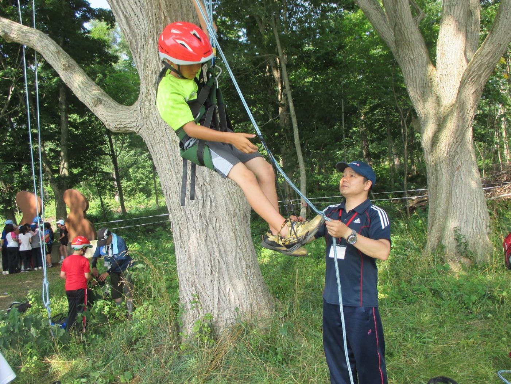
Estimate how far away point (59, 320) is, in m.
5.500
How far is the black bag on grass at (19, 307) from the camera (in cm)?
584.8
